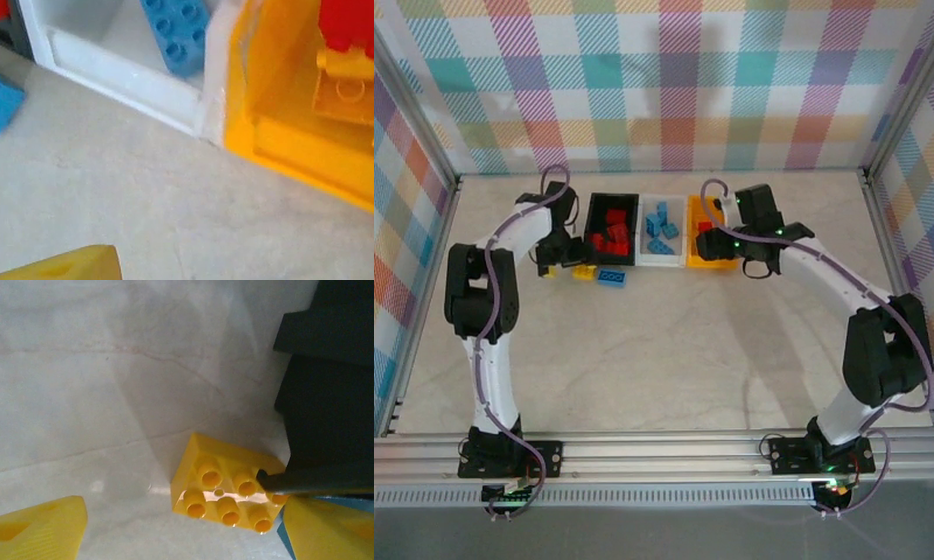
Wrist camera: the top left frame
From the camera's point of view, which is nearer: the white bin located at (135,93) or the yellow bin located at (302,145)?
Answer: The yellow bin.
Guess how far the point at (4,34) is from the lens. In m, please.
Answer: About 0.274 m.
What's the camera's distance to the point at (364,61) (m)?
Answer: About 0.186 m.
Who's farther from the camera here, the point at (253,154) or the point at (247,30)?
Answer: The point at (253,154).
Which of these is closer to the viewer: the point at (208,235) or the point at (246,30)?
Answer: The point at (246,30).
